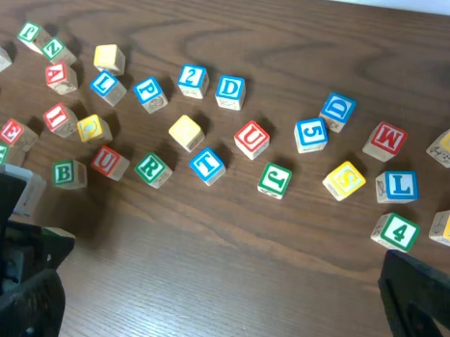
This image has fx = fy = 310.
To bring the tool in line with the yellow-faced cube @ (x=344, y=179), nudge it right.
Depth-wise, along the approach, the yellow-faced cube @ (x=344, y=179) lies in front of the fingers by 22.9 centimeters.
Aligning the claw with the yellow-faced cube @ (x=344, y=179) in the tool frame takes 14.1 centimeters right and 7.5 centimeters down.
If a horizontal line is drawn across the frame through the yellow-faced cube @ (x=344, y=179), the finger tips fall below it.
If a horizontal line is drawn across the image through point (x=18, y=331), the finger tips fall above it.
